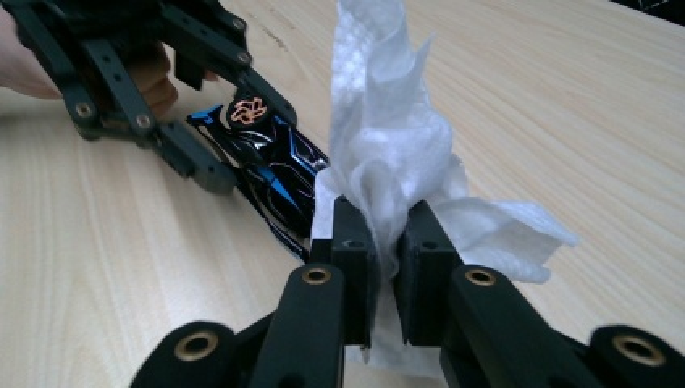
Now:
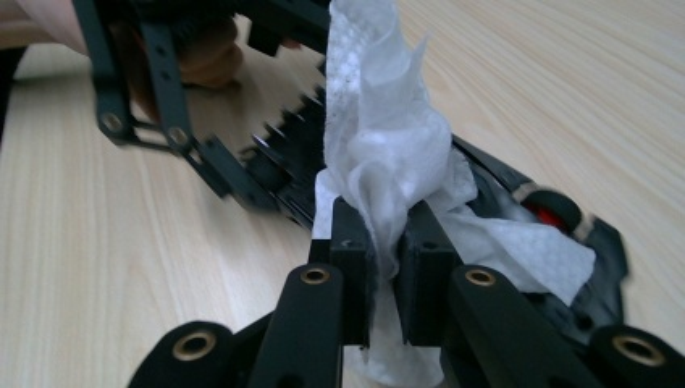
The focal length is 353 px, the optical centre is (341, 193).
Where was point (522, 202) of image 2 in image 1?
hidden
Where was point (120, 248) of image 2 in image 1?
[65, 264]
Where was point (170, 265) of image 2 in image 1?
[113, 277]
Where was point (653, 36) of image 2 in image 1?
[514, 88]
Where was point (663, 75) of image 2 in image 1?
[517, 118]
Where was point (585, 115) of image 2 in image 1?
[461, 148]
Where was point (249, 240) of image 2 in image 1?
[185, 253]
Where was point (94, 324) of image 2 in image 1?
[37, 331]
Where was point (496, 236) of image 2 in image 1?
hidden
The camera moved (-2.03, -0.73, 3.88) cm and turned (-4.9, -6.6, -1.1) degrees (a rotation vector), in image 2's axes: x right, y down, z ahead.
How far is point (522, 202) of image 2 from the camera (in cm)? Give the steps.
Match in image 1: hidden, so can't triangulate
Estimated depth ≈ 10.1 cm
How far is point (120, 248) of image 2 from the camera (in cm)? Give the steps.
Match in image 1: (65, 264)
Lens distortion: small
Without the rotation = (65, 264) rotated by (4.9, 6.6, 1.1) degrees = (127, 224)
Disparity in y = 224 - 248 = -24 px
Pixels from centre = 224 - 193 = 31 px
Depth = (focal length · move down - pixels from centre · move ahead) / disparity = (353 · (-0.73) - 31 · 3.88) / (-24) = (-257.69 - 120.28) / (-24) = -377.97 / (-24) = 15.7 cm
